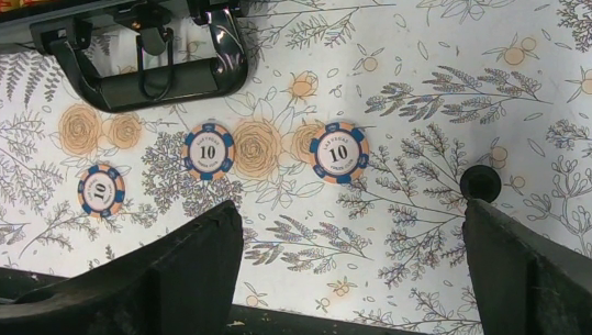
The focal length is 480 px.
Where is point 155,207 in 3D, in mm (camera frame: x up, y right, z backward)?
(-28, -100, -359)

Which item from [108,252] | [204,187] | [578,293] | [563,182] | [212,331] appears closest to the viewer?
[578,293]

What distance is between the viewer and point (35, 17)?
0.33 metres

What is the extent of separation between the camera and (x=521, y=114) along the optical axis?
0.27 metres

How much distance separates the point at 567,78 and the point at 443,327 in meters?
0.17

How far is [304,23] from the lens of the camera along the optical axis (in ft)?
1.04

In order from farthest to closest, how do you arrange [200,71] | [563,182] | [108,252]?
1. [108,252]
2. [200,71]
3. [563,182]

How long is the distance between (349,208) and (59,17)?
0.23 meters

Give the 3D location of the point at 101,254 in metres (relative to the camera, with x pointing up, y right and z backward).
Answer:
(-0.064, -0.143, -0.376)

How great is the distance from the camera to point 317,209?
31.5 centimetres

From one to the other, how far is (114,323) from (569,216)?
10.27 inches

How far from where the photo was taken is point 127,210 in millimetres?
367

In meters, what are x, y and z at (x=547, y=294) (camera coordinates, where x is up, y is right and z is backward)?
(-0.023, 0.045, -0.080)

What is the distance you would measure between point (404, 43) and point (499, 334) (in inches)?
8.67

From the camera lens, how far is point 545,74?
0.865 ft

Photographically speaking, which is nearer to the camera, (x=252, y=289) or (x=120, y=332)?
(x=120, y=332)

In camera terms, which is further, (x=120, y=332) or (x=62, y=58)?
(x=62, y=58)

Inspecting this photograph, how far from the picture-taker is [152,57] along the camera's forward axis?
35.4cm

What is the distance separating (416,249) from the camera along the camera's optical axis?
0.956ft

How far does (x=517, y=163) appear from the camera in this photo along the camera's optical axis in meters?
0.27

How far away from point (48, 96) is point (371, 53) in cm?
25.8

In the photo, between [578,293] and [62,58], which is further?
[62,58]

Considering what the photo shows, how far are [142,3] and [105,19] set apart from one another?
1.62 inches
